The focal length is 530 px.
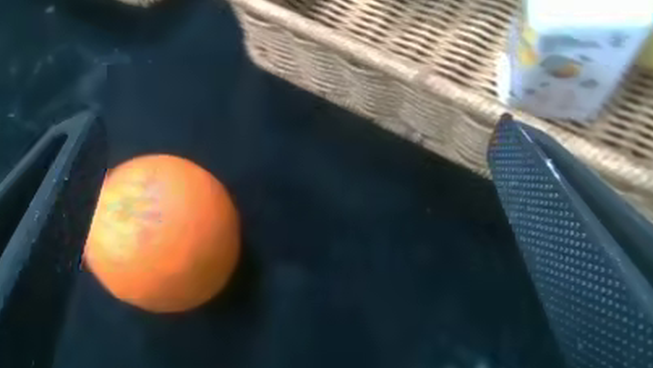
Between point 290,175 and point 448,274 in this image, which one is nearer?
point 448,274

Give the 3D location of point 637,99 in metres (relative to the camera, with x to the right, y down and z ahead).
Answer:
(0.150, -0.042, 0.274)

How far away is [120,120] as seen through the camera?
1.070 ft

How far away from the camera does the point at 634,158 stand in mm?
265

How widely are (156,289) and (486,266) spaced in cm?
15.2

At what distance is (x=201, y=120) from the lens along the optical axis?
316 millimetres

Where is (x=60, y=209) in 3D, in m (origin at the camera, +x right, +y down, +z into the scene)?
(-0.049, 0.005, 0.092)

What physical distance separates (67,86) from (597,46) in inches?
12.33

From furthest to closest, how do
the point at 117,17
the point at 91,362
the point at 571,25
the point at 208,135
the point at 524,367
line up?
the point at 117,17 > the point at 208,135 > the point at 91,362 > the point at 524,367 > the point at 571,25

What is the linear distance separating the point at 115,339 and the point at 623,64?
0.27m

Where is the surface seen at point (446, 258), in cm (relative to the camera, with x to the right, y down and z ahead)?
(5.6, 3.5, 26.4)

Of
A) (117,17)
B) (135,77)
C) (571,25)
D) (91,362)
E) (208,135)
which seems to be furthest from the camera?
(117,17)

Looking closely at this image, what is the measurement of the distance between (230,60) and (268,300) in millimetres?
154

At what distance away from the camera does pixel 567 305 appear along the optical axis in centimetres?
10.3

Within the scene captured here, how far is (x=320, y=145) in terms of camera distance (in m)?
0.30

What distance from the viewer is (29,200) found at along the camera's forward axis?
0.300 feet

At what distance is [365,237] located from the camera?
0.27 m

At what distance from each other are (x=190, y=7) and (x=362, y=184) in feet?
0.59

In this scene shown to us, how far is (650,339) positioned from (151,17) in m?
0.35

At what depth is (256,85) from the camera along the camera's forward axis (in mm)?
320

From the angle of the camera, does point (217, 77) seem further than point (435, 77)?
Yes

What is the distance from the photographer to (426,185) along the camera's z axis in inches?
10.99

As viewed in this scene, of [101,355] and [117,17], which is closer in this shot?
[101,355]
